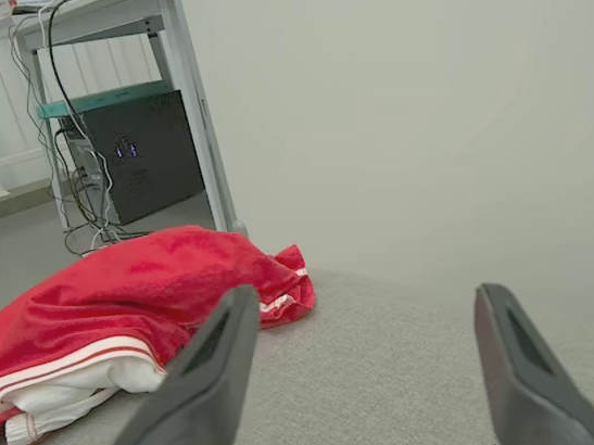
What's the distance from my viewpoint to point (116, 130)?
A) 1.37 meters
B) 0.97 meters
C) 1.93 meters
C
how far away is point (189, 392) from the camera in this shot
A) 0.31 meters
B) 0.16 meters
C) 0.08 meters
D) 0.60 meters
C
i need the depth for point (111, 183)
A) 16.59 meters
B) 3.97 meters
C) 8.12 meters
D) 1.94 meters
D
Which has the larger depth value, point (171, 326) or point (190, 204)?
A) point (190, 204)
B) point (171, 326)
A
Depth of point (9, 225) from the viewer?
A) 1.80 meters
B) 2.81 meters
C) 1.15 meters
B
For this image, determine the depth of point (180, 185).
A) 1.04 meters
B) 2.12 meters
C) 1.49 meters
B
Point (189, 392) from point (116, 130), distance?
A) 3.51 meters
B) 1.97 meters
B
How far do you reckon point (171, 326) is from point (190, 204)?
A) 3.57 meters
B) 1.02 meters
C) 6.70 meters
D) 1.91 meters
D
